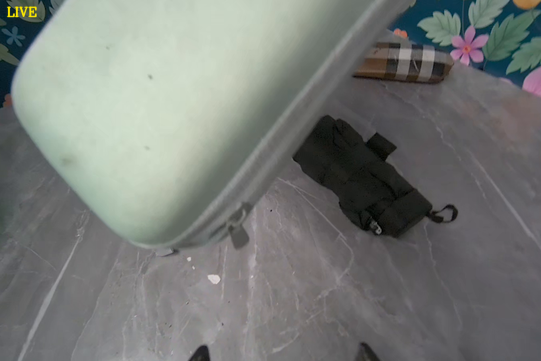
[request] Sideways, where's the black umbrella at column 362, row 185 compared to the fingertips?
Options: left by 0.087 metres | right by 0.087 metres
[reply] right by 0.087 metres
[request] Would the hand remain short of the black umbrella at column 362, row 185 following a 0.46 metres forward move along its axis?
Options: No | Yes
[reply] No
